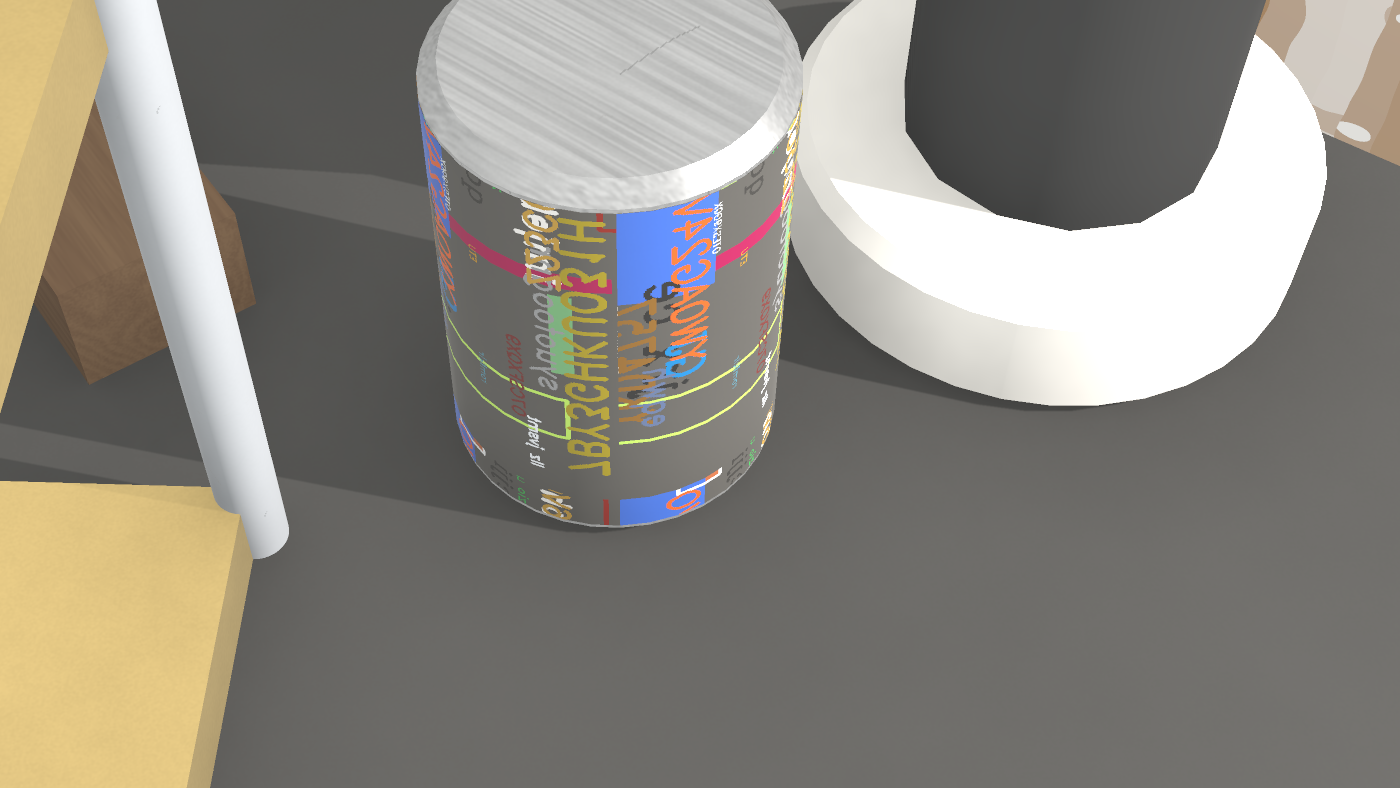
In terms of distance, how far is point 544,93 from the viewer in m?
0.36

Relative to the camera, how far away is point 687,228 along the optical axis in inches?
14.15

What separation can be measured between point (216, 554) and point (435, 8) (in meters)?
0.20

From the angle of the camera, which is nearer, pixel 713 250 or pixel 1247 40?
pixel 713 250

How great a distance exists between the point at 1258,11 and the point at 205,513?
0.25 metres

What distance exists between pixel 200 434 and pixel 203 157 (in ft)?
0.43

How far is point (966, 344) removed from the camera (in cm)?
44.6

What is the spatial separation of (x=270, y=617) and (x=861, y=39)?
201 mm

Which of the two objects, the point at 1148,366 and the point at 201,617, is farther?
the point at 1148,366

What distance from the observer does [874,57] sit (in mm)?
482

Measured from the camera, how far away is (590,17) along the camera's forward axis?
0.38m

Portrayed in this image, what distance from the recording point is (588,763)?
15.77 inches

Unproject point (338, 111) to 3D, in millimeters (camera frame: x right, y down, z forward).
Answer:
(-95, -75, 515)

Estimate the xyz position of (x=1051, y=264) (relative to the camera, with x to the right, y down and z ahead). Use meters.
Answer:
(0.079, -0.029, 0.441)

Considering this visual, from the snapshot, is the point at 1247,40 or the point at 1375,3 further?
the point at 1375,3

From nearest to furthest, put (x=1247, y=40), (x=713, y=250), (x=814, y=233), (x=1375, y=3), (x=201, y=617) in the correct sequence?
(x=713, y=250) → (x=201, y=617) → (x=1247, y=40) → (x=814, y=233) → (x=1375, y=3)

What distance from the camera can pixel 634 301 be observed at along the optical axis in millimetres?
372

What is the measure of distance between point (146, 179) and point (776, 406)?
0.564ft

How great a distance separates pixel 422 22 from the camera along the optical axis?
0.54 m

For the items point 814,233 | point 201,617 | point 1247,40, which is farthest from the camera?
point 814,233

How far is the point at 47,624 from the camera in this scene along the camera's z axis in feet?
1.30

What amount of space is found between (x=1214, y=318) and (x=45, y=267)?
26.3 centimetres

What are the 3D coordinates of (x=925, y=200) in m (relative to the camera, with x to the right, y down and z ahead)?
(0.052, -0.045, 0.453)
